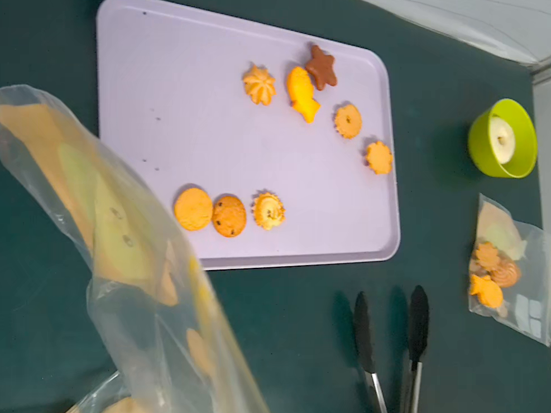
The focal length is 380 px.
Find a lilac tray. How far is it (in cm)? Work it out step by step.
Position in the image: (170, 94)
Edge pixels: (243, 19), (253, 267)
Size in pixels = √((253 − 243)² + (267 − 19)²) = 248 px
True size ≈ 27.3 cm
Depth = focal length × true size / size in pixels = 380 × 27.3 / 248 = 41.8 cm
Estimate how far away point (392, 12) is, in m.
0.556
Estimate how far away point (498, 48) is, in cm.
64.6
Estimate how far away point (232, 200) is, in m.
0.415
